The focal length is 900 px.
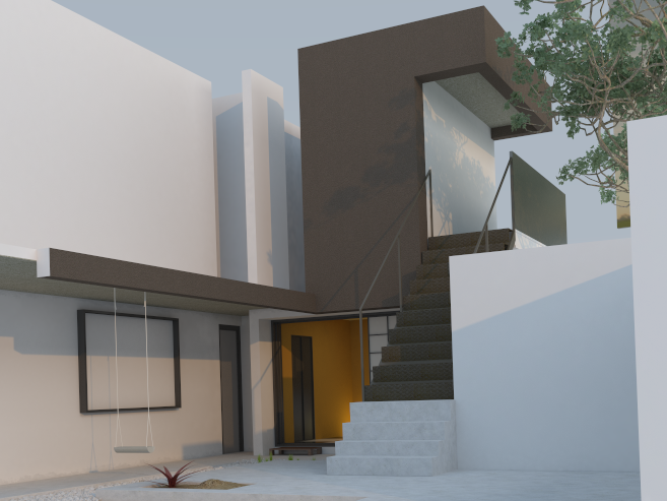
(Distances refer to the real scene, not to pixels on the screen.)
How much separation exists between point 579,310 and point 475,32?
184 inches

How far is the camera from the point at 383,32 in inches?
499

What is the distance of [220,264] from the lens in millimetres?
14789

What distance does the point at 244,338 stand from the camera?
14421 millimetres

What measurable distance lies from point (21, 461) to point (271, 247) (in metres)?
5.33

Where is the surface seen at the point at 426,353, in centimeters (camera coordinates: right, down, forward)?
(107, 117, 1025)

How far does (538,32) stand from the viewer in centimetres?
1083

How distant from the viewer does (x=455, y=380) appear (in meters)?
9.34

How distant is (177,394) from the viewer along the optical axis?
1263 cm

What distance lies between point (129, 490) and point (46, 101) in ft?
17.2

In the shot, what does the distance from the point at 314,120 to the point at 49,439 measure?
5.70m

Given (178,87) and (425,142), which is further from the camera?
(178,87)

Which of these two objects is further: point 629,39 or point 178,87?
point 178,87

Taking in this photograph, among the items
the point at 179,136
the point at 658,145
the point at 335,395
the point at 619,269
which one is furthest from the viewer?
the point at 335,395

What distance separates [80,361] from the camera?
36.1 feet

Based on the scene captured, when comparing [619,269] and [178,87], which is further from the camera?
[178,87]

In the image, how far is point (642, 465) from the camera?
4640 millimetres

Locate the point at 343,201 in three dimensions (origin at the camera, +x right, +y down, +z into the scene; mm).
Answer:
(140, -662, 12630)

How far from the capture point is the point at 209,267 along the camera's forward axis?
45.4 feet

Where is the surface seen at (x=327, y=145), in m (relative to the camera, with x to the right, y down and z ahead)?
(-0.09, -1.44, 12.86)

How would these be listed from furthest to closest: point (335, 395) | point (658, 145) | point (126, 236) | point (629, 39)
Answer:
point (335, 395)
point (126, 236)
point (629, 39)
point (658, 145)

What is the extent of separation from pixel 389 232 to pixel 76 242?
4077 millimetres

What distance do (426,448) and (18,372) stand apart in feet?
15.7
